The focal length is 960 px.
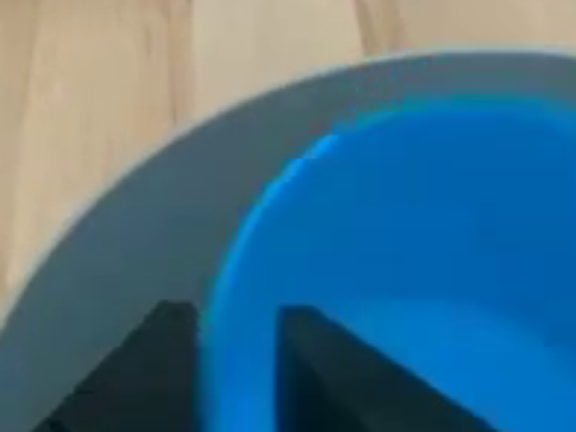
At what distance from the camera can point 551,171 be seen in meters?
0.156

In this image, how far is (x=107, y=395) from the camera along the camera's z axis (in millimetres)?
79

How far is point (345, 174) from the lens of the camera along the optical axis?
0.466 ft

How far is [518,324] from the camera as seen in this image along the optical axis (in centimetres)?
15.9

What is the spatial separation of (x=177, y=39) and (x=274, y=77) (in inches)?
1.27

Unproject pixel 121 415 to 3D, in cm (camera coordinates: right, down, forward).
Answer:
(-1.3, 1.6, 7.5)

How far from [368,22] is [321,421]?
7.79 inches

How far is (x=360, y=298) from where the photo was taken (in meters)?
0.146

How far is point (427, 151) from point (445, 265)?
1.9 centimetres

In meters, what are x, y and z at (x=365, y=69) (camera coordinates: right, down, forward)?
(0.013, -0.027, 0.176)

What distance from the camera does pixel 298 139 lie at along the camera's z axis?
173 millimetres

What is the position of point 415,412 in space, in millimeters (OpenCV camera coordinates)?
(10, 16, 79)

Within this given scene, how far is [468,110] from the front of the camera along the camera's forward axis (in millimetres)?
151

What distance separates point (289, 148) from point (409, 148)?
0.030 metres

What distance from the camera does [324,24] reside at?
268 millimetres

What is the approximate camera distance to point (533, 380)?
15.6 centimetres

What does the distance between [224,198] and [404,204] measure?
3.4cm
